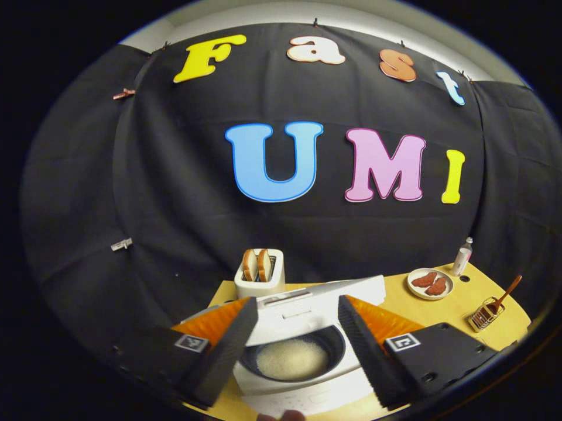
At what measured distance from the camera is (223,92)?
1.672ft

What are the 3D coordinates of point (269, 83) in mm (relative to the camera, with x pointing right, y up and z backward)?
(-48, 495, -506)

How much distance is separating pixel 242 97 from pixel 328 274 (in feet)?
2.713

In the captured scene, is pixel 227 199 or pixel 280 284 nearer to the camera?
pixel 280 284

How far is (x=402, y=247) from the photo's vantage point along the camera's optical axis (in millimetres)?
676

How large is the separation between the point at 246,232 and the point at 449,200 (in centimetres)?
91.3

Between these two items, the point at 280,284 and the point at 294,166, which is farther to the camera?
the point at 294,166

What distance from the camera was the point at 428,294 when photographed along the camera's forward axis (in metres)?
0.436

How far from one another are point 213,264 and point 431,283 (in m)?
0.865

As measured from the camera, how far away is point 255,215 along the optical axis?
0.642m

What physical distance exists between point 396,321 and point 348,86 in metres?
0.750

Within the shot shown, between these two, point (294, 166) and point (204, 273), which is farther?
point (204, 273)

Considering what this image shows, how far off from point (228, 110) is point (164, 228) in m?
0.550

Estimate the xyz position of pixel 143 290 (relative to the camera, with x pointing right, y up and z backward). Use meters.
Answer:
(-0.641, -0.408, -0.615)

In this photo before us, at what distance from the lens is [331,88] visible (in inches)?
20.19

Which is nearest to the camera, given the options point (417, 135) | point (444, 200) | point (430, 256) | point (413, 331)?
point (413, 331)

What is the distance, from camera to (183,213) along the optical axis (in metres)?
0.631

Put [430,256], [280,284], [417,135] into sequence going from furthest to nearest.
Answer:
[430,256]
[417,135]
[280,284]

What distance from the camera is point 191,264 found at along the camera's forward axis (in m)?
0.687

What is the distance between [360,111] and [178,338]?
747 millimetres

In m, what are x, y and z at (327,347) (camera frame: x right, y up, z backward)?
(0.092, -0.329, -0.285)

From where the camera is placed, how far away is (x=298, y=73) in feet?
1.622

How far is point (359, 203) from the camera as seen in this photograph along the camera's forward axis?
0.634 metres
